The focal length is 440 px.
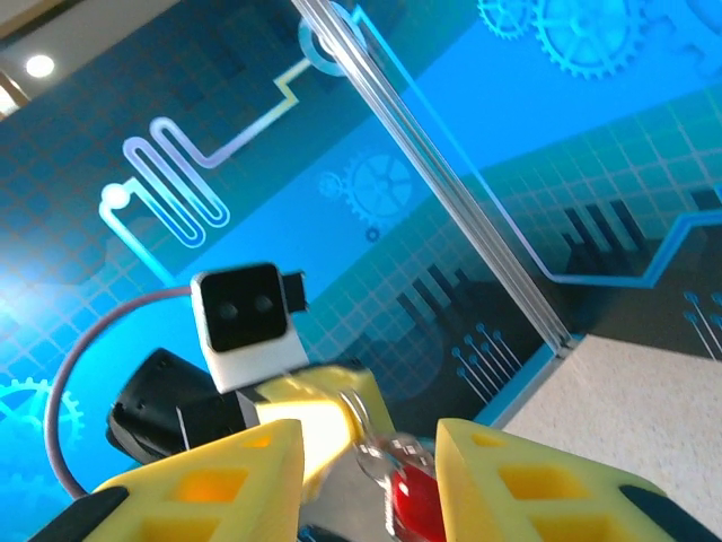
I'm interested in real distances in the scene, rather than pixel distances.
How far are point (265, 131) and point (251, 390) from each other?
0.67 metres

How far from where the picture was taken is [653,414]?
2.109 ft

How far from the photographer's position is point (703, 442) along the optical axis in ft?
1.85

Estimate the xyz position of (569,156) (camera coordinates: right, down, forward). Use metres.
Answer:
(0.285, -0.164, 0.606)

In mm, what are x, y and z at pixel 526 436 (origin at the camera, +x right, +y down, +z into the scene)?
(289, 284, 775)

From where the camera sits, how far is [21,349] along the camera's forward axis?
2.240ft

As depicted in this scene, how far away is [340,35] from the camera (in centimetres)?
78.2

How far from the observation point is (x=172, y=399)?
26.8 centimetres

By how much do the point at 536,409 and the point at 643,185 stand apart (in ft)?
1.47

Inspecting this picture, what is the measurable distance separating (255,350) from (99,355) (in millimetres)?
622

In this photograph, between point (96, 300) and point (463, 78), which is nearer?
point (463, 78)

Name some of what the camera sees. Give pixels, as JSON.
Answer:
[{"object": "silvery ring", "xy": [378, 452]}]

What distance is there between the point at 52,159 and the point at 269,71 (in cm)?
37.8

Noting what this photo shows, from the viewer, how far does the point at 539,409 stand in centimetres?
80.4

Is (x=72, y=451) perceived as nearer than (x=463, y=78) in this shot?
No

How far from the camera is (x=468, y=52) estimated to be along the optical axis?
619 millimetres

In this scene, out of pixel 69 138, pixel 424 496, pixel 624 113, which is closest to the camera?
pixel 424 496

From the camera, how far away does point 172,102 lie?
2.403 ft
